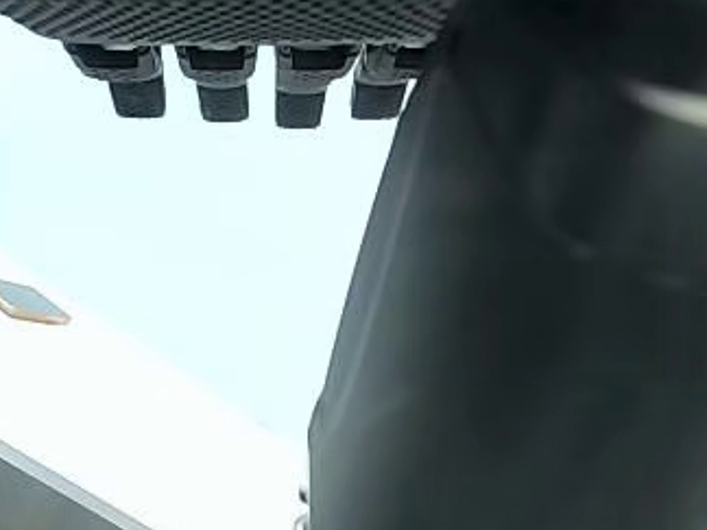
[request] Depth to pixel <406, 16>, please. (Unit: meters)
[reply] 0.065 m
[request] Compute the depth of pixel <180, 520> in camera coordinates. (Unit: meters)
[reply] 0.515 m
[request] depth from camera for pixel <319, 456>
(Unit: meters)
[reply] 0.074 m
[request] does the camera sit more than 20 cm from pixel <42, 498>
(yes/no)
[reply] yes
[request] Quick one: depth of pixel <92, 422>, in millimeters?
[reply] 568 mm
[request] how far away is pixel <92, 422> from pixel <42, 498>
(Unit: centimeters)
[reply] 20.1 cm
